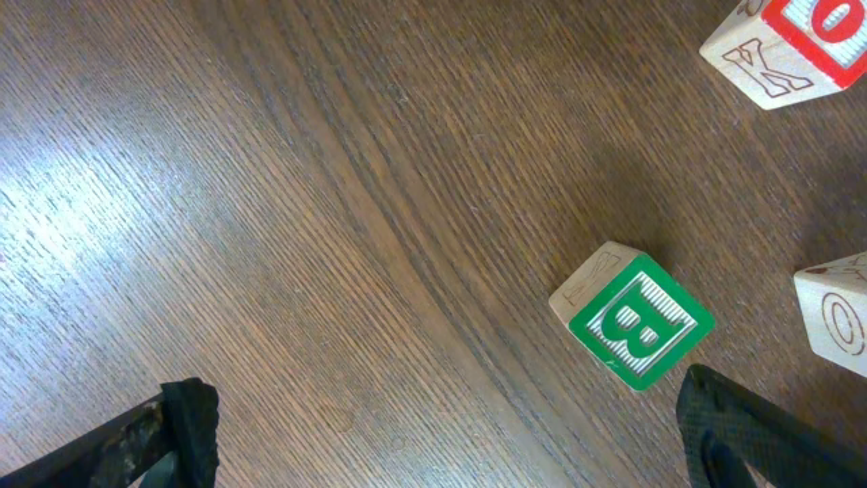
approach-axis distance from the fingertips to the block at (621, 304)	6.1 cm
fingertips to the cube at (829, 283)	17.3 cm
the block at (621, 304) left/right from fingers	6.7 cm right
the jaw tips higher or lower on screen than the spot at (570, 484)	higher
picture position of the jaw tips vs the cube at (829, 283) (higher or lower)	lower
